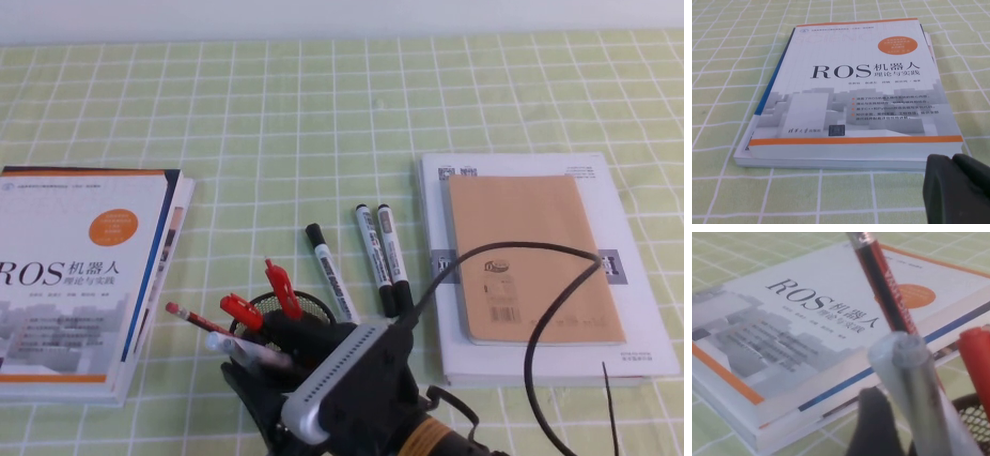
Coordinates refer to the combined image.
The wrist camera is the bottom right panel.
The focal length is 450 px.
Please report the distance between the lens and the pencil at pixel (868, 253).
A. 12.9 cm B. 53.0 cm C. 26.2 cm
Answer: A. 12.9 cm
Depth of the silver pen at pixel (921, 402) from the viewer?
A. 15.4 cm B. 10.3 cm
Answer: B. 10.3 cm
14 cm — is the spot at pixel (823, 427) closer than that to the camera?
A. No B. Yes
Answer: A. No
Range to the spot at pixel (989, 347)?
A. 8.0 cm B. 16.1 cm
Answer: B. 16.1 cm
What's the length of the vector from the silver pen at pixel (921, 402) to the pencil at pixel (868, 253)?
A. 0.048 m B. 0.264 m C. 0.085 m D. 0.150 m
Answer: A. 0.048 m
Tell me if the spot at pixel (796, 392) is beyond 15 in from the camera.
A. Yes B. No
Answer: B. No
